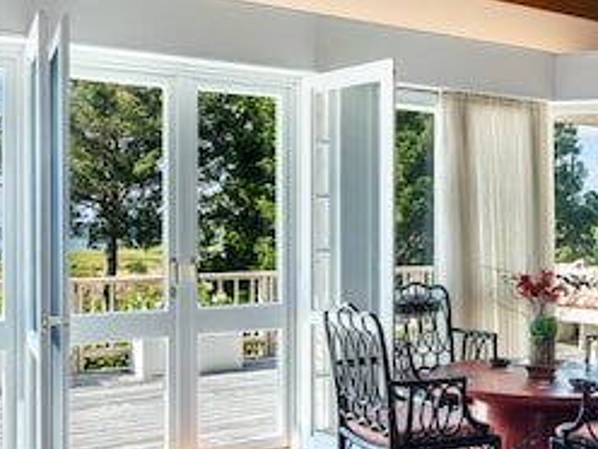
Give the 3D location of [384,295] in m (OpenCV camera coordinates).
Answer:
(0.45, 0.38, 4.50)

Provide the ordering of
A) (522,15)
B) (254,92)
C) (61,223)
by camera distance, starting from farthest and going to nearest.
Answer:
1. (522,15)
2. (254,92)
3. (61,223)

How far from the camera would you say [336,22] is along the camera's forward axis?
506 centimetres

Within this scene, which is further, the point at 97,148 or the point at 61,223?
the point at 97,148

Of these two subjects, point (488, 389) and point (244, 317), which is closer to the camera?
point (488, 389)

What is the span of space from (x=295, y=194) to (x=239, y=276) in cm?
59

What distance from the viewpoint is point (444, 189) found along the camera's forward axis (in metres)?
5.66

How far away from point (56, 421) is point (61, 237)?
777mm

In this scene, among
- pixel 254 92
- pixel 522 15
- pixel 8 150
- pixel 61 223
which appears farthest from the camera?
pixel 522 15

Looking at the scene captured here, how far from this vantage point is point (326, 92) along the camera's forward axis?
5.07 metres

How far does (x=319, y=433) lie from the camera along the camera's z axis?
16.2ft

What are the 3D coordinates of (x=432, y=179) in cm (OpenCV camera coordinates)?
(88, -28, 564)

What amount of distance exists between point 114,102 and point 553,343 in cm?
257

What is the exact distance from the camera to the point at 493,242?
5.77 m

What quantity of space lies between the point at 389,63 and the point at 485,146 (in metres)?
1.56

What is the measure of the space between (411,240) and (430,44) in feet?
3.97

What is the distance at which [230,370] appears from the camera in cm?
504

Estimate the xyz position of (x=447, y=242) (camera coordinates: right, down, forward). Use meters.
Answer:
(0.97, 0.12, 5.60)

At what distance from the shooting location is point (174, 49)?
14.9 feet

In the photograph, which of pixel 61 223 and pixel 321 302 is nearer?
pixel 61 223

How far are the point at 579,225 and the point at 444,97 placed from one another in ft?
4.83

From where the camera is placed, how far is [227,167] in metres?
5.01

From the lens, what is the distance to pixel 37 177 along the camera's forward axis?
3.73 m
